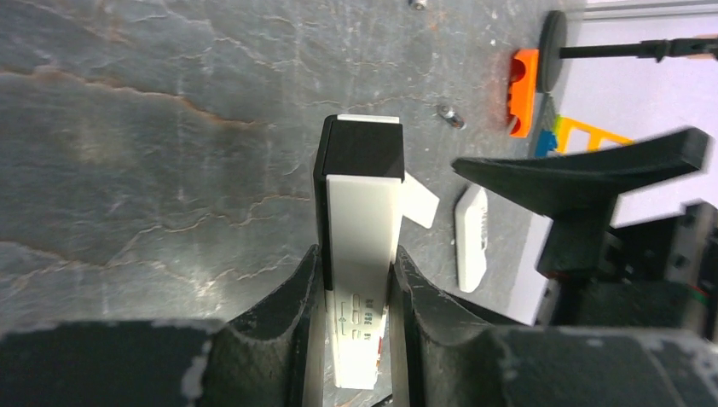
Prompt: I need to know: is point (x=124, y=65) over 7 cm from the camera?
A. Yes
B. No
Response: A. Yes

Prompt: farther from camera: point (x=147, y=299) or point (x=564, y=314)?
A. point (x=564, y=314)
B. point (x=147, y=299)
Response: A. point (x=564, y=314)

Prompt: From where the camera is, is point (x=314, y=152) the more distant one compared to point (x=488, y=163)?
A. Yes
B. No
Response: B. No

Prompt: depth from camera for point (x=616, y=283)
A. 18.2 cm
B. 34.4 cm
Response: A. 18.2 cm

Prompt: Guess how far point (x=581, y=265) is from the lens.
A. 19.4 cm
B. 5.2 cm
C. 10.0 cm
Response: A. 19.4 cm

Prompt: Find the distance between point (x=147, y=299) and point (x=124, y=65).
A. 2.5 cm
B. 7.9 cm
C. 4.5 cm
Response: B. 7.9 cm

Prompt: How far would I have to move to get from point (x=564, y=314) to point (x=581, y=265) in a straight line?
A. 5.3 cm
B. 8.8 cm
C. 14.6 cm
D. 3.1 cm
Response: D. 3.1 cm

